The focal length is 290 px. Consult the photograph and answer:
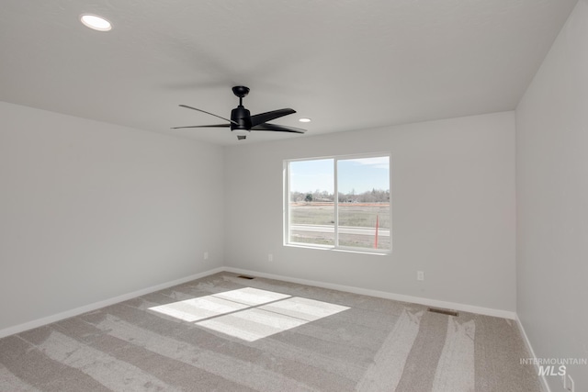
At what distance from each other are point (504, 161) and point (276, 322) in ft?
10.6

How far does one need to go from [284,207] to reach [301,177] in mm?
591

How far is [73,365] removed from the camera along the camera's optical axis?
2438mm

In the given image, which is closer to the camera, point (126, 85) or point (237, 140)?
point (126, 85)

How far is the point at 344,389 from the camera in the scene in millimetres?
2137

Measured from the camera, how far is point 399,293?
397cm

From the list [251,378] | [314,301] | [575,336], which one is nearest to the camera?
[575,336]

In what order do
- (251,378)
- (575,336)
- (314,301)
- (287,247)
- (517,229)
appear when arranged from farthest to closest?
(287,247)
(314,301)
(517,229)
(251,378)
(575,336)

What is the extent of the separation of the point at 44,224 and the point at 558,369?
478 cm

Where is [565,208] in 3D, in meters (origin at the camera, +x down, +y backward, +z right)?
(0.08, -1.71, 1.60)

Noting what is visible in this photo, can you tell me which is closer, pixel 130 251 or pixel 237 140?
pixel 130 251

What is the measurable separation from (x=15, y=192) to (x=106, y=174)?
0.93 meters

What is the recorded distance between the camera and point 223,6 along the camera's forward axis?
152cm

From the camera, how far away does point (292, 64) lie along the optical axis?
2191 millimetres

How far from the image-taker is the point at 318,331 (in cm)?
305

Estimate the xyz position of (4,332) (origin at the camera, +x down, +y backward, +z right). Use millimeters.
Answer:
(1391, -2943, -2946)

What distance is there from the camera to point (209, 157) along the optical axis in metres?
5.31

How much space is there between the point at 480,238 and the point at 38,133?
5.26 metres

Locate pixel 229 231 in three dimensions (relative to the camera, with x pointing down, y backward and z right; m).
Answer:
(0.69, -5.57, -1.25)

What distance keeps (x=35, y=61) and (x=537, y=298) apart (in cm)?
426

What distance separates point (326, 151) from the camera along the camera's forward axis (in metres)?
4.58

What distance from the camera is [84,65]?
86.3 inches

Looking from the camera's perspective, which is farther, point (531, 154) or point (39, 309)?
point (39, 309)
